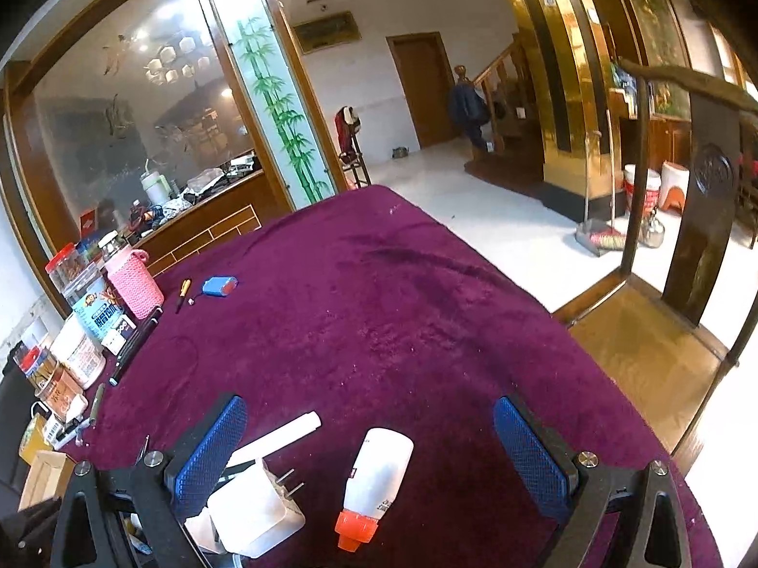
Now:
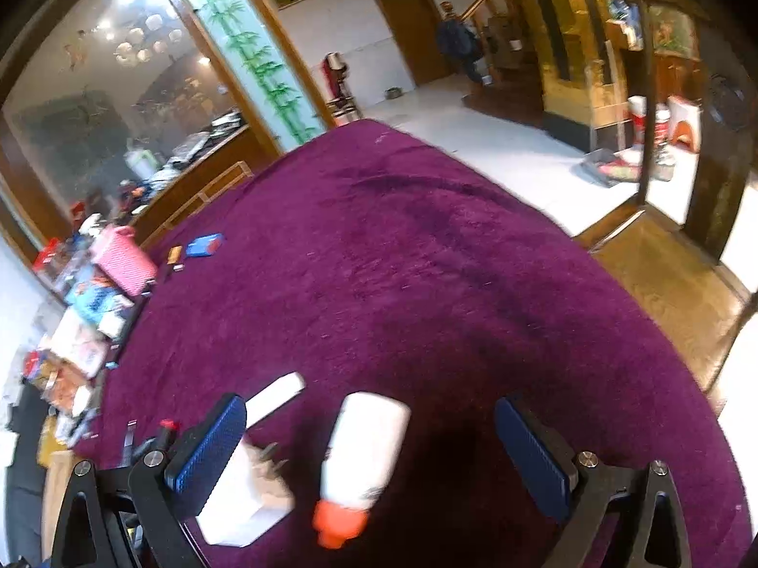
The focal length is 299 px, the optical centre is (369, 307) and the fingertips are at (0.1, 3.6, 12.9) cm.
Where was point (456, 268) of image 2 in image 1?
[456, 337]
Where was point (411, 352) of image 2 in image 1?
[418, 400]
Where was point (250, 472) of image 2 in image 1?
[275, 491]
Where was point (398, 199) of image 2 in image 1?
[409, 271]
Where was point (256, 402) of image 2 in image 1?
[276, 434]
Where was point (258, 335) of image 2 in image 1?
[278, 377]
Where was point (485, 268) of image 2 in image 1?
[479, 338]
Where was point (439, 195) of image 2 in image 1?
[445, 273]
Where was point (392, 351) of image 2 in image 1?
[401, 400]
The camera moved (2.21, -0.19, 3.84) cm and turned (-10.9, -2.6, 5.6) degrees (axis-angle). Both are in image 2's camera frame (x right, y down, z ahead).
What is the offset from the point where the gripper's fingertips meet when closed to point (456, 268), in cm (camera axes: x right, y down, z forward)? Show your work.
Match in image 1: (456, 337)
Lens distortion: small
With the camera's turn undone = (456, 337) rotated by (10.9, 2.6, -5.6) degrees = (471, 271)
Shift in x = 471 - 456 = 15 px
Pixels from centre = 471 - 369 = 102 px
Depth = (focal length · move right - pixels from centre · move ahead) / shift = (299 · 2.21 - 102 · 3.84) / 15 = (660.79 - 391.68) / 15 = 269.11 / 15 = 17.9 cm
Right of the camera ≈ 5.4 cm
Down from the camera ≈ -2.4 cm
Offset = (right, down, depth) - fingertips = (5.4, -2.4, 17.9) - (0.1, 3.6, 12.9) = (5.3, -6.0, 5.0) cm
Would the fingertips close on that exact spot? no
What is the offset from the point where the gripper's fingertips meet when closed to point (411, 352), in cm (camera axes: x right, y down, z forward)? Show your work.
Match in image 1: (418, 400)
Lens distortion: too large to triangulate
Estimated depth ≈ 15.6 cm
Right of the camera = (x - centre x) · depth / focal length = (411 - 369) · 15.6 / 299 = 2.2 cm
Down from the camera = (y - centre y) · depth / focal length = (352 - 307) · 15.6 / 299 = 2.3 cm
Offset = (right, down, depth) - fingertips = (2.2, 2.3, 15.6) - (0.1, 3.6, 12.9) = (2.1, -1.3, 2.7) cm
Would the fingertips close on that exact spot? no
